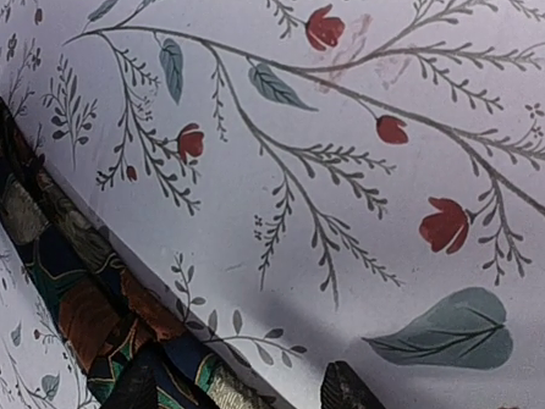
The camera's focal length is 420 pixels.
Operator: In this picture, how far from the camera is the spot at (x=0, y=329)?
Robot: Depth: 9.2 inches.
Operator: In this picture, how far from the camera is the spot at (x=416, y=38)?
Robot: Depth: 3.4 inches.
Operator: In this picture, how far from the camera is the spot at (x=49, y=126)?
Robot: Depth: 6.9 inches.
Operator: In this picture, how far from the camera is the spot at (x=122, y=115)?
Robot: Depth: 5.6 inches.
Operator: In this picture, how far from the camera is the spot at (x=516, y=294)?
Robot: Depth: 3.0 inches.
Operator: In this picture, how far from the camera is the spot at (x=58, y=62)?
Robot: Depth: 6.8 inches.
